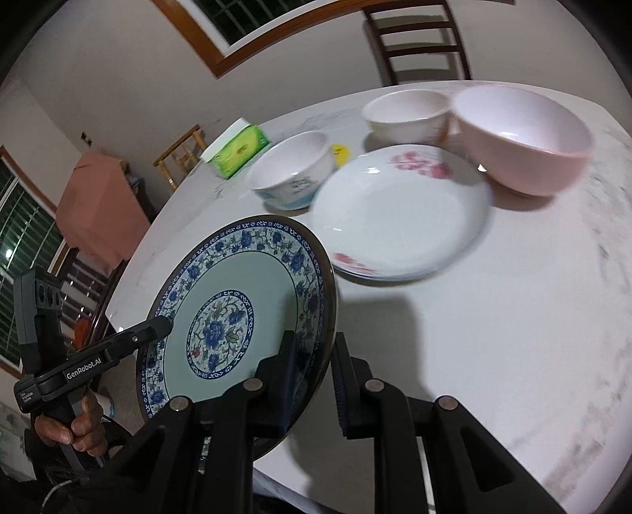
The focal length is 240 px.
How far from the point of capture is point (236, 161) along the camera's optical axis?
467 millimetres

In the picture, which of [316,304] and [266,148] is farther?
[266,148]

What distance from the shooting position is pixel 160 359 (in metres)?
0.176

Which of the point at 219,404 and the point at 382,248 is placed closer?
the point at 219,404

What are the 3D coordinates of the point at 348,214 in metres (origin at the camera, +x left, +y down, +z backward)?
(-0.038, -0.062, -0.245)

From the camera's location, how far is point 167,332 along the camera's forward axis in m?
0.190

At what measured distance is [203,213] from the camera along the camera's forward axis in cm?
44.5

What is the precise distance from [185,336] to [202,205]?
0.382 m

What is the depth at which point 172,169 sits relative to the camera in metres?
1.486

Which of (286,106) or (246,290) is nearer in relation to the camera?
(246,290)

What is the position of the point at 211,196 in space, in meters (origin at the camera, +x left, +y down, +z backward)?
(0.219, -0.168, -0.478)

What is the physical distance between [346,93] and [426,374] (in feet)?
3.961

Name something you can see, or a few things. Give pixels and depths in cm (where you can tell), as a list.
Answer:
- dark wooden chair (419, 44)
- blue floral plate (237, 285): 18.5 cm
- small white bowl (407, 115)
- pink bowl (521, 138)
- white table (514, 316): 12.7 cm
- green tissue pack (237, 152): 45.9 cm

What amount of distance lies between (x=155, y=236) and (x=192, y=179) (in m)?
0.224

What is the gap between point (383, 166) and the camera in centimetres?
24.6

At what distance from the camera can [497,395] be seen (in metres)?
0.108

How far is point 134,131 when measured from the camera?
1342 millimetres

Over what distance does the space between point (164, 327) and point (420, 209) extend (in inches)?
10.36
